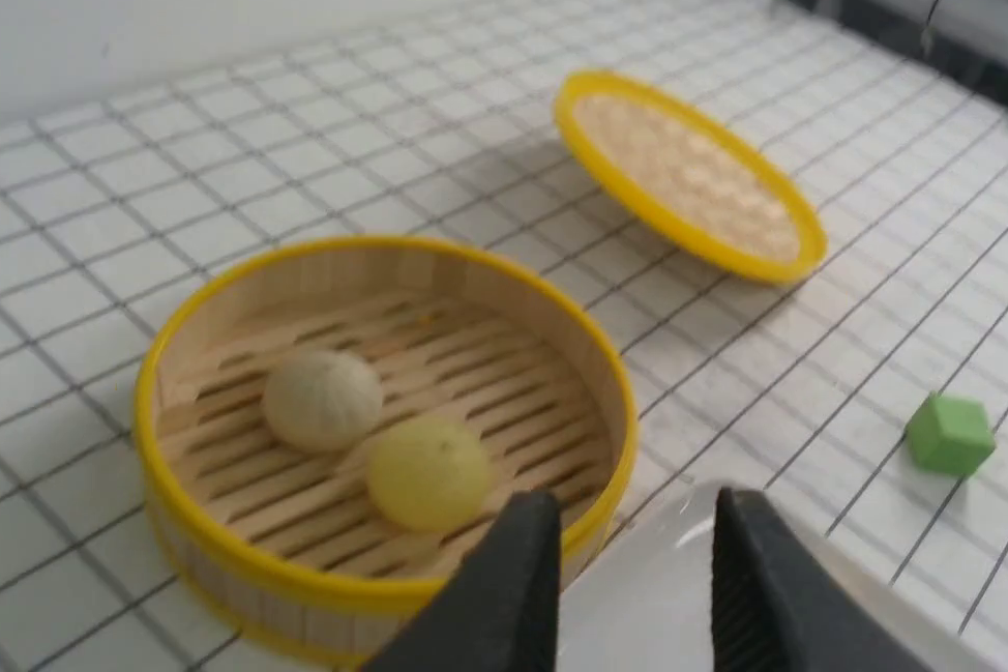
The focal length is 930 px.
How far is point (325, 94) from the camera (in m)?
0.699
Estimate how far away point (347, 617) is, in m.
0.362
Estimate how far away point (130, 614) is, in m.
0.395
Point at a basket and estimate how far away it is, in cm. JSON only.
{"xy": [488, 352], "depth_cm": 50.8}
